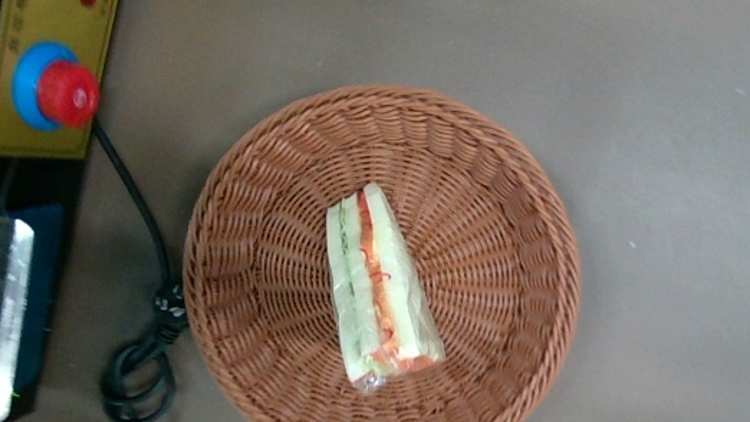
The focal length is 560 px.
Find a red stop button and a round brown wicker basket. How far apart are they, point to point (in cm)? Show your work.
Red stop button: at (52, 86), depth ≈ 35.5 cm
Round brown wicker basket: at (526, 188), depth ≈ 39.0 cm
Difference across the image ≈ 31.3 cm
Depth difference = 39.0 - 35.5 = 3.5 cm
Total distance = √(difference across the image² + depth difference²) = √(31.3² + 3.5²) = 31.5 cm
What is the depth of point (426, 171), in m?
0.430
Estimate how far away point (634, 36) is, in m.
0.422
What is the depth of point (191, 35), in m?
0.426
